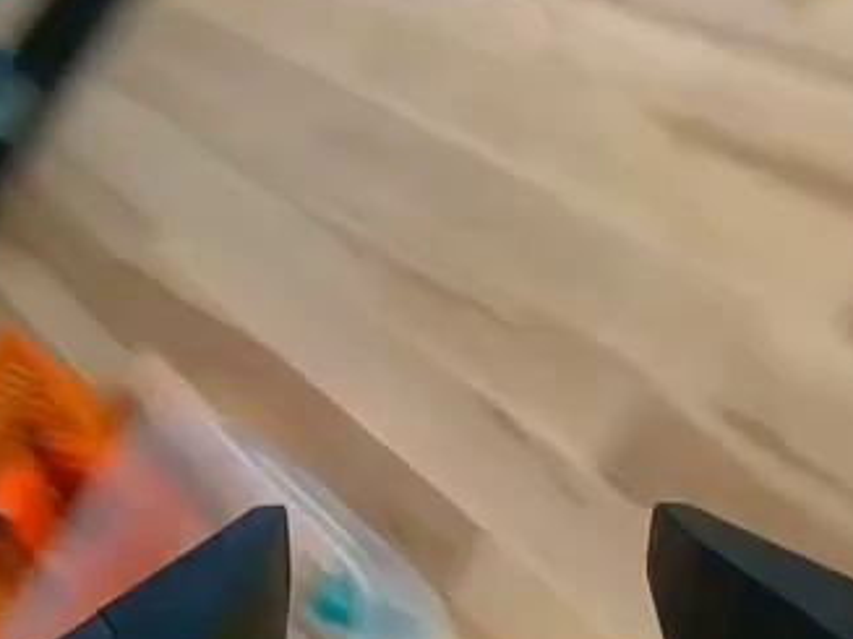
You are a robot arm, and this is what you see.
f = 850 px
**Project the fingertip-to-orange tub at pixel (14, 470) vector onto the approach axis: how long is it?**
approximately 28.5 centimetres

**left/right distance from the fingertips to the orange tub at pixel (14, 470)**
left by 20.6 centimetres

